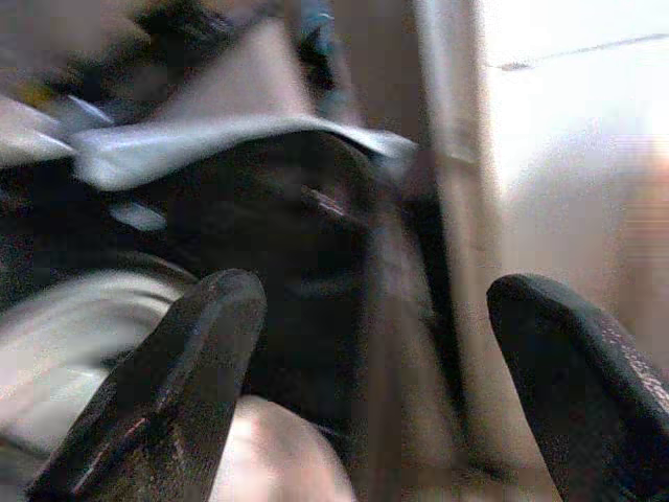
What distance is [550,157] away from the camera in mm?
404

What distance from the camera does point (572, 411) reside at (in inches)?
2.81

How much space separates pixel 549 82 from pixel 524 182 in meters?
0.104

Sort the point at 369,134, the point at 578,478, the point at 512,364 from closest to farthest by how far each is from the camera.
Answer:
the point at 578,478 → the point at 512,364 → the point at 369,134

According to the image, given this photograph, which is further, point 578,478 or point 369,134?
point 369,134

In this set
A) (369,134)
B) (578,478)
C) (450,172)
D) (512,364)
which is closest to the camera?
(578,478)

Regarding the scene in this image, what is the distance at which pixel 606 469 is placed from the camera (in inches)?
2.53

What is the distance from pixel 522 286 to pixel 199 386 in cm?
6.6

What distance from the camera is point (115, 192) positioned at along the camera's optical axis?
0.382m

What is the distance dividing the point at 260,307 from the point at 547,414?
2.59 inches

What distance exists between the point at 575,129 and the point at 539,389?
0.372 meters

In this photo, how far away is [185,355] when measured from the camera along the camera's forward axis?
0.217 ft

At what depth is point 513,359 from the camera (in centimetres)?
9.3

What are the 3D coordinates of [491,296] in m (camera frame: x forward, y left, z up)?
(0.104, -0.038, -0.011)

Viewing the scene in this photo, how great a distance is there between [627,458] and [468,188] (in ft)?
1.292

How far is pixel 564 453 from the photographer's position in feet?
0.245

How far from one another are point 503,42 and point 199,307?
356mm

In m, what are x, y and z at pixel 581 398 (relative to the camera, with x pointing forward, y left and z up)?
(0.069, -0.040, -0.024)

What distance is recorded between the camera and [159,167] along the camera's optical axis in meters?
0.358

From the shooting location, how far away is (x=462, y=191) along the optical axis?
0.435m

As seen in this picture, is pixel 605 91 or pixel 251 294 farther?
pixel 605 91

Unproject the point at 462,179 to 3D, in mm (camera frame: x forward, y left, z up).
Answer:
(426, -125, 71)
